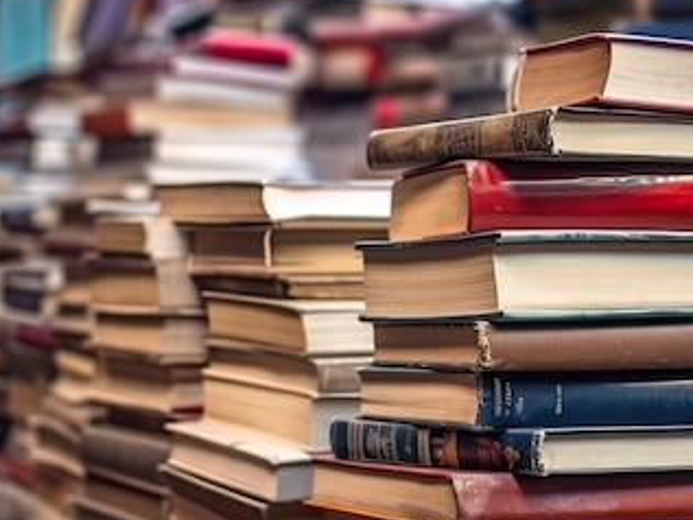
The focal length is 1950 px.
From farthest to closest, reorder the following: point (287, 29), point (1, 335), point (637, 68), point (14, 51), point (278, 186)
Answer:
1. point (14, 51)
2. point (287, 29)
3. point (1, 335)
4. point (278, 186)
5. point (637, 68)

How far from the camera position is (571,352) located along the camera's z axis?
106 cm

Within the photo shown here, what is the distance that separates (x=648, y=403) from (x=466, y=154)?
0.56 feet

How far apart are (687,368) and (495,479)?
130mm

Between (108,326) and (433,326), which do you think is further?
(108,326)

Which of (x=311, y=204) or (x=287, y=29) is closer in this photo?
(x=311, y=204)

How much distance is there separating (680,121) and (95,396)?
80 centimetres

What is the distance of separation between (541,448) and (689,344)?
0.11m

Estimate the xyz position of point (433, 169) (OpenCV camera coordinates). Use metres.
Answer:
(0.05, -0.05, 1.11)

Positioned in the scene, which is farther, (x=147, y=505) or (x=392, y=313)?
(x=147, y=505)

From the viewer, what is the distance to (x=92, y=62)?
106 inches

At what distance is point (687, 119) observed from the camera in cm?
109

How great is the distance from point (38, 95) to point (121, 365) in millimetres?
1282

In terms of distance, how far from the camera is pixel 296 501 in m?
1.31

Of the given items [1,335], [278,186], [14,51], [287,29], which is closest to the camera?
[278,186]

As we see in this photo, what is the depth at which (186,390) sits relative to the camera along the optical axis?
1.60 meters

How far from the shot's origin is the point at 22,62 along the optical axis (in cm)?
421

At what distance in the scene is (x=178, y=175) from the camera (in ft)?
7.16

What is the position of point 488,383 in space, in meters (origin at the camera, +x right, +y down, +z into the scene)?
(0.08, 0.07, 1.06)

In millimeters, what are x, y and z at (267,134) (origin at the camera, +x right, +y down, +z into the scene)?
(-92, -147, 2280)

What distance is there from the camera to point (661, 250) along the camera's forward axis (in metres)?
1.09

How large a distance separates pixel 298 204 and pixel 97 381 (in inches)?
17.3

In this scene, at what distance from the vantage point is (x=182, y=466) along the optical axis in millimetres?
1456
